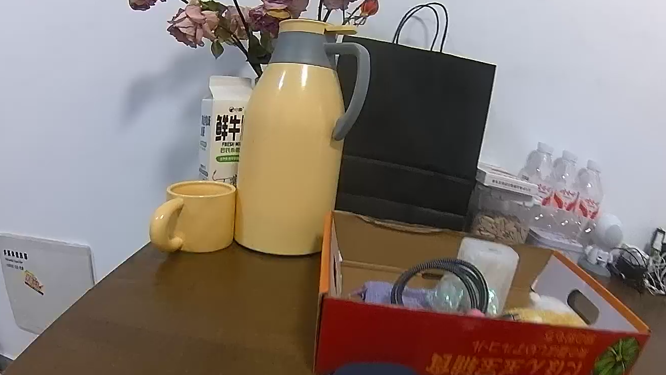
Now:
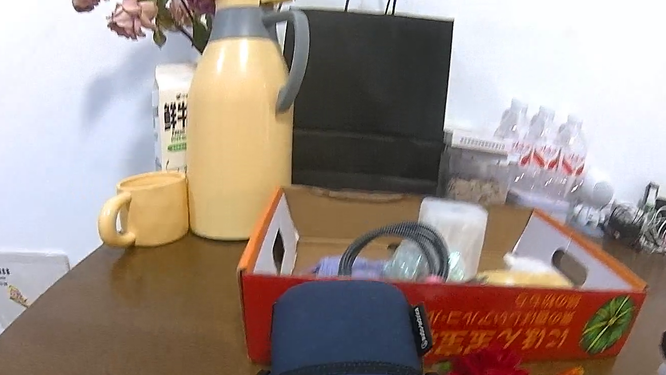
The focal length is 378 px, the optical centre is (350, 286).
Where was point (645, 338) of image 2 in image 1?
[645, 374]
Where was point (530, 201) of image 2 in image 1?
[547, 240]
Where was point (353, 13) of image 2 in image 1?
[400, 46]
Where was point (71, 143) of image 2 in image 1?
[107, 137]
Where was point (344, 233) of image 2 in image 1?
[386, 260]
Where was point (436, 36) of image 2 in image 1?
[479, 78]
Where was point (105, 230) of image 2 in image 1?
[157, 234]
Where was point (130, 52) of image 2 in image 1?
[178, 54]
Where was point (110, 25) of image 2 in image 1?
[171, 29]
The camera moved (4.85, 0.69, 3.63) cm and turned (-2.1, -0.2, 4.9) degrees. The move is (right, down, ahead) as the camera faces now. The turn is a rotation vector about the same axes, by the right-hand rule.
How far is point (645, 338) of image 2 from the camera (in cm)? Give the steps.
Same point in image 1: (645, 374)
Lens distortion: too large to triangulate
Depth by eye ≈ 31.2 cm
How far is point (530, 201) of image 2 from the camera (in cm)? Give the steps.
Same point in image 1: (547, 240)
Lens distortion: too large to triangulate
Depth by eye ≈ 55.7 cm
